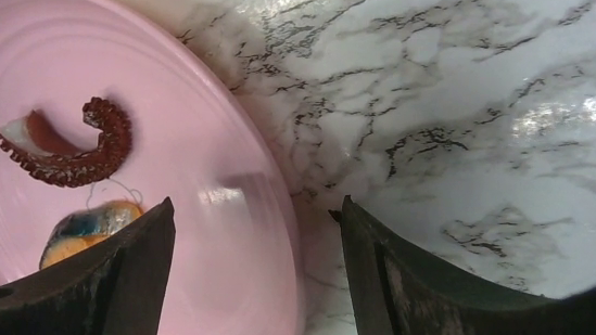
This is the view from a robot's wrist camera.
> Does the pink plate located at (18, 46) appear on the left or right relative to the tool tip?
Left
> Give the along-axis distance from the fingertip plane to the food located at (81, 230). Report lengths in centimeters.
Around 1.8 centimeters
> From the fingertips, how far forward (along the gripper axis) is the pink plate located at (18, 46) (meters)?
Around 0.065 meters
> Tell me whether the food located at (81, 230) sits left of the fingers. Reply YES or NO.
YES
